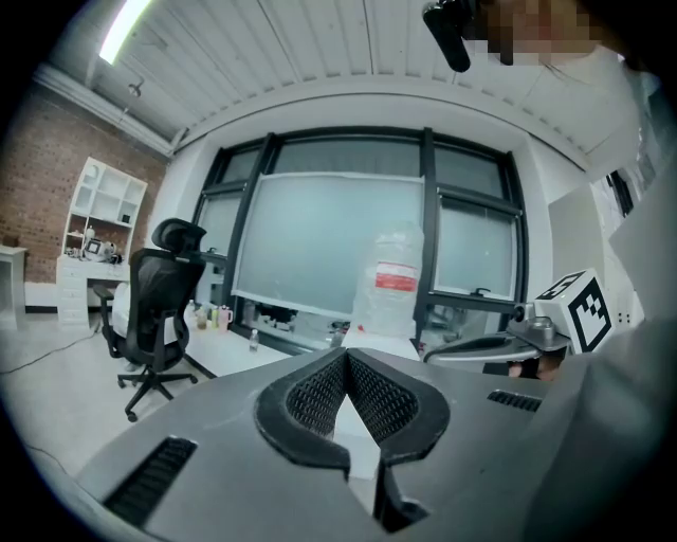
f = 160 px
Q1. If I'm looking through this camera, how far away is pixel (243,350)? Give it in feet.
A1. 3.5 feet or so.

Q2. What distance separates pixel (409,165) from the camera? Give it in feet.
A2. Pixel (409,165) sits about 4.0 feet away.

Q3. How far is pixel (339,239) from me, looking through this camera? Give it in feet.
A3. Looks like 4.0 feet.

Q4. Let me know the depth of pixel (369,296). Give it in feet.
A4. Around 2.0 feet.

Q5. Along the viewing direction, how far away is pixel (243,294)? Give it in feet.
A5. Looks like 4.5 feet.

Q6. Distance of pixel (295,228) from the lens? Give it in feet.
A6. It's about 4.3 feet away.

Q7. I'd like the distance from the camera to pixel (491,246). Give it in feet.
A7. 3.2 feet, roughly.

